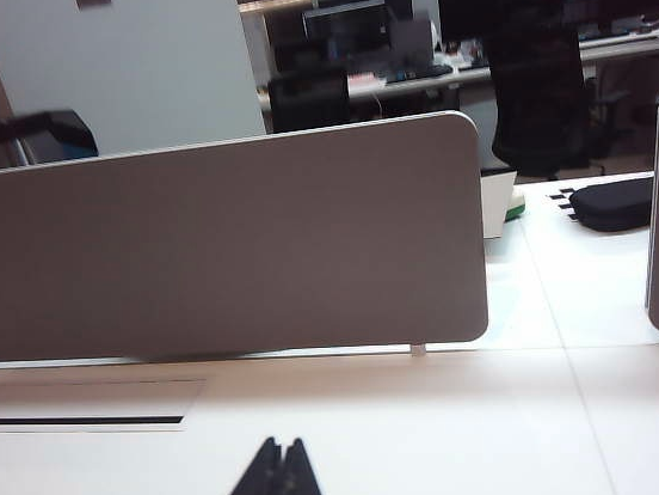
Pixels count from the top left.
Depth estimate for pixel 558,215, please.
119.7cm
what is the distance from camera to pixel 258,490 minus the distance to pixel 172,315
-75.1cm
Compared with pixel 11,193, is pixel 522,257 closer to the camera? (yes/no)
no
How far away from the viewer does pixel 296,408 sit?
74.4cm
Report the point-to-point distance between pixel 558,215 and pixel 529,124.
180.1cm
